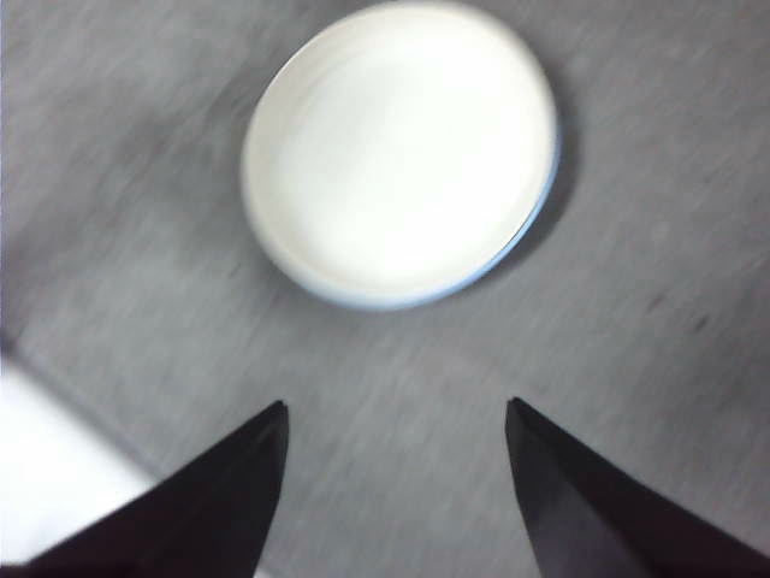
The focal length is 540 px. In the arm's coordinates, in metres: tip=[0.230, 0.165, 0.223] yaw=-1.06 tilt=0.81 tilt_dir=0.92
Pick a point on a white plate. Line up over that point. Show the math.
White plate: at (402, 145)
Where the gripper would land: (531, 460)
Gap right in the picture ≈ -0.068 m
Gap up in the picture ≈ 0.204 m
Picture right, in the arm's axes = (cos(yaw), sin(yaw)) = (cos(-1.06), sin(-1.06)) = (0.489, -0.872)
Picture up, in the arm's axes = (-sin(yaw), cos(yaw)) = (0.872, 0.489)
Move = gap right · picture right + gap up · picture up = -0.068 · (0.489, -0.872) + 0.204 · (0.872, 0.489) = (0.145, 0.159) m
Target = tip + move = (0.230, 0.165) + (0.145, 0.159) = (0.375, 0.324) m
Distance to move = √(0.145² + 0.159²) = 0.215 m
Lined up to begin with (within 0.02 m)? 0.215 ≥ 0.02, so no
